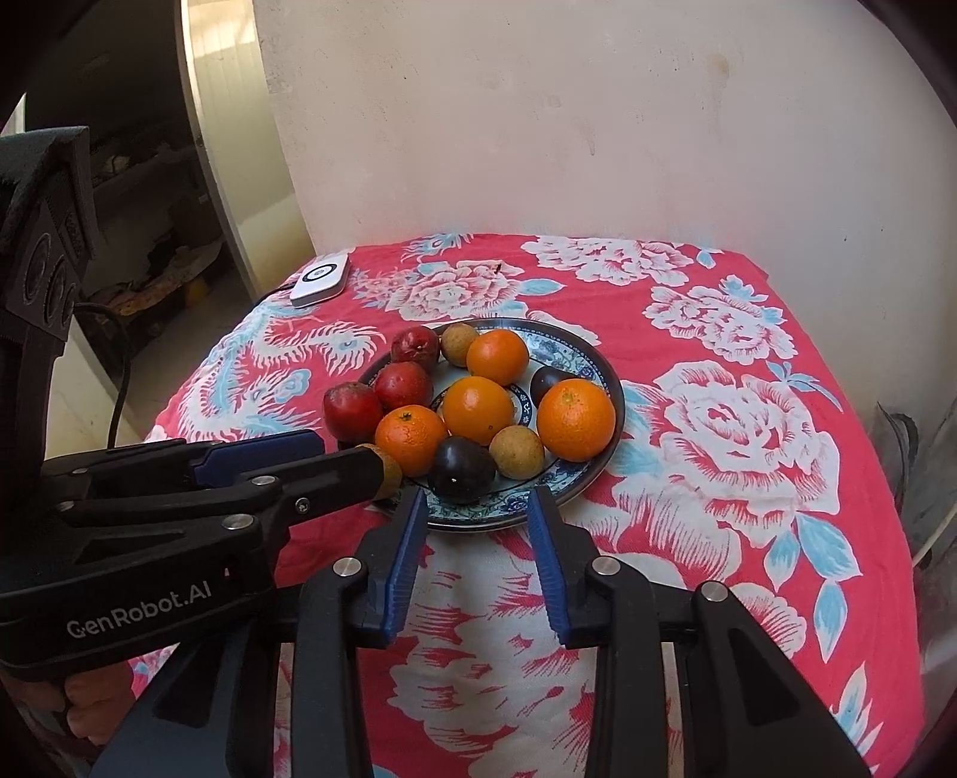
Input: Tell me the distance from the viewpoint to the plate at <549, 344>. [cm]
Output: ~22.0 centimeters
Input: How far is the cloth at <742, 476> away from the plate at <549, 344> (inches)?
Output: ~5.3 inches
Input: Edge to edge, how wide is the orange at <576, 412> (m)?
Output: ~0.034 meters
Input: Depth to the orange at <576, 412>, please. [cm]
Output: ~14.4 centimeters
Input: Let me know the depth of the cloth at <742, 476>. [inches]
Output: ~5.6 inches
